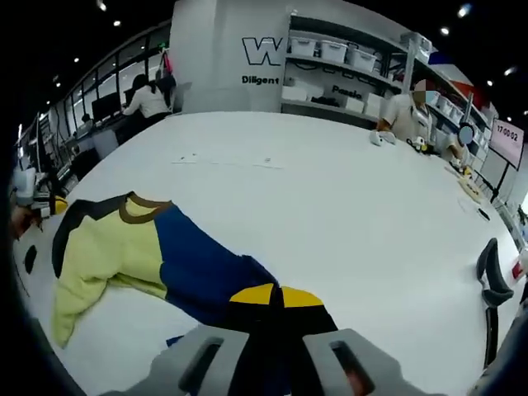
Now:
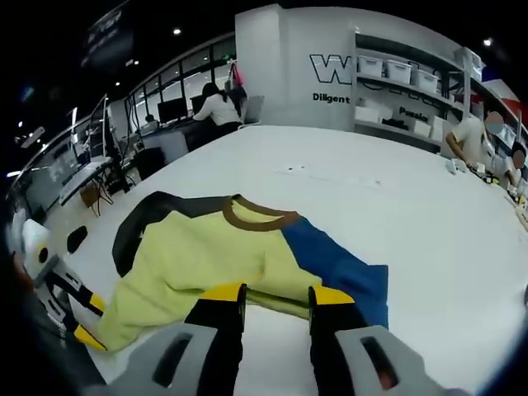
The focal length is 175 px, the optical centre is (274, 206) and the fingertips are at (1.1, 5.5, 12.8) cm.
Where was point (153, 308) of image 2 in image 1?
[76, 298]
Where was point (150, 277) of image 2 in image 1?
[72, 274]
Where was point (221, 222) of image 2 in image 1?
[117, 219]
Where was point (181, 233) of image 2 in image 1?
[88, 234]
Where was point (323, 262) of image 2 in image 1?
[180, 245]
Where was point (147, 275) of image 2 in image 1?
[71, 273]
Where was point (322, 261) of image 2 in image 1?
[180, 244]
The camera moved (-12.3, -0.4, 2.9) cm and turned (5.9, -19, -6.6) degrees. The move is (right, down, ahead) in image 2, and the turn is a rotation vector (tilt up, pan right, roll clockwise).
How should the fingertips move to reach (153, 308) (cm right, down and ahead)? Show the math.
Match in image 1: (76, 298)
Lens distortion: too large to triangulate
Estimated depth ≈ 14.6 cm
Right of the camera ≈ -14.8 cm
Down from the camera ≈ 12.3 cm
From the fingertips = (right, down, depth) - fingertips = (-14.8, 12.3, 14.6) - (1.1, 5.5, 12.8) = (-15.9, 6.8, 1.8) cm
Between the fingers? no
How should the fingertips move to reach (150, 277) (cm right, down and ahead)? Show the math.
Match in image 1: (72, 274)
Lens distortion: too large to triangulate
Estimated depth ≈ 17.3 cm
Right of the camera ≈ -16.4 cm
Down from the camera ≈ 9.4 cm
From the fingertips = (right, down, depth) - fingertips = (-16.4, 9.4, 17.3) - (1.1, 5.5, 12.8) = (-17.5, 3.9, 4.5) cm
Between the fingers? no
